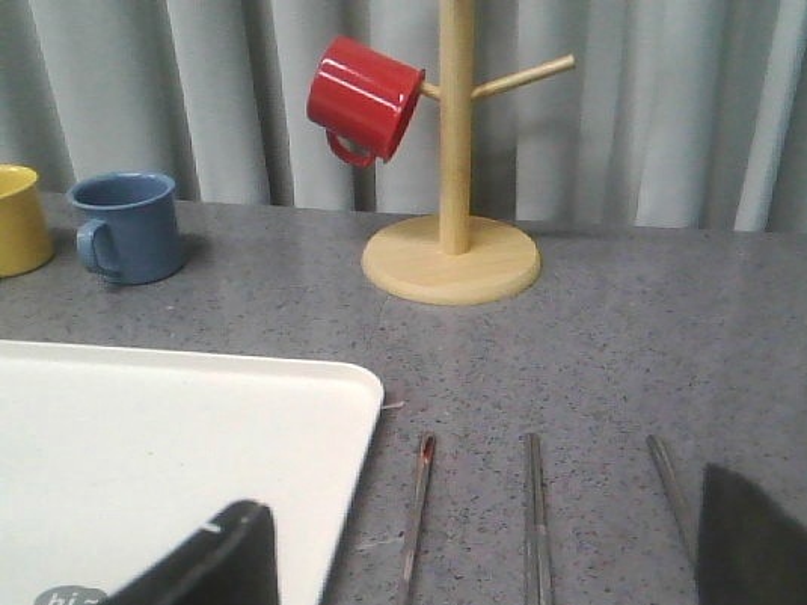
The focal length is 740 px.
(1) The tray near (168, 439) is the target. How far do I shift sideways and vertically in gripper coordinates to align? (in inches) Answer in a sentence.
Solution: The sideways and vertical offset from the gripper's axis to the tray near (168, 439) is 7.1 inches to the left and 5.1 inches down.
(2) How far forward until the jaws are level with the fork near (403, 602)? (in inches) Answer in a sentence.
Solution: Counting only the direction the gripper points, the fork near (403, 602) is ahead of the jaw tips by 6.9 inches.
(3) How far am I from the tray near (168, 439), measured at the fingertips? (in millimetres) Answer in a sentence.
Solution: The straight-line distance between the gripper tips and the tray near (168, 439) is 357 millimetres.
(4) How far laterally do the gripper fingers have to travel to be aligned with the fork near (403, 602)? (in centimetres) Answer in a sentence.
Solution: The horizontal offset in the image from the tool tip to the fork near (403, 602) is 3.8 centimetres to the left.
